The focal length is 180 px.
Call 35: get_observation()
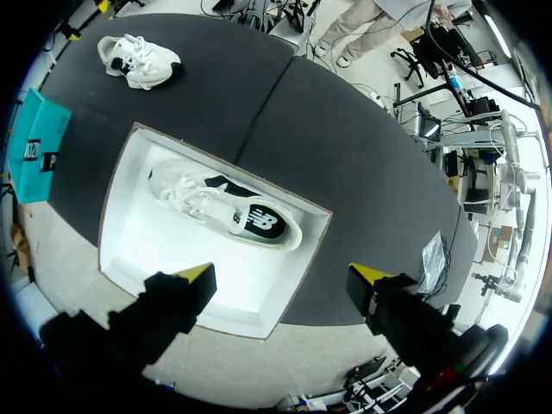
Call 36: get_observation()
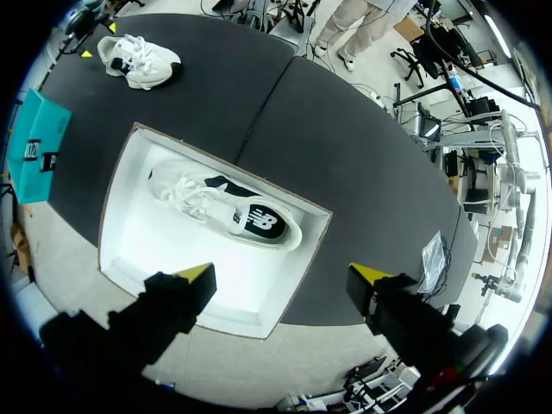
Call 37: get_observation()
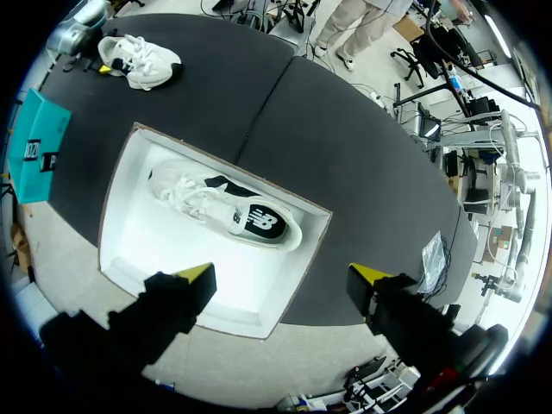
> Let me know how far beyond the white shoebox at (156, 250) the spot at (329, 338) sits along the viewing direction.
114.8 cm
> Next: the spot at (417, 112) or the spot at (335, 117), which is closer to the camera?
The spot at (335, 117)
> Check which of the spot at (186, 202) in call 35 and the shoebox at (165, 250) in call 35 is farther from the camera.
The shoebox at (165, 250) in call 35
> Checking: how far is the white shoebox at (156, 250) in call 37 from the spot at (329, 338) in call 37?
191.9 cm
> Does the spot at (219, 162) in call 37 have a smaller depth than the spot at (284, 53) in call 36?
Yes
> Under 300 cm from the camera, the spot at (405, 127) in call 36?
Yes
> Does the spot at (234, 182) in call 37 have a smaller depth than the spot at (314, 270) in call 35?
Yes
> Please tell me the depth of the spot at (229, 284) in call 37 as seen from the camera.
36.4 cm
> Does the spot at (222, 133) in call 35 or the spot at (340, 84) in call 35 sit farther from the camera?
The spot at (340, 84) in call 35
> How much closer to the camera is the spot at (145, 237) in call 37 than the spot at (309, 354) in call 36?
111.2 cm
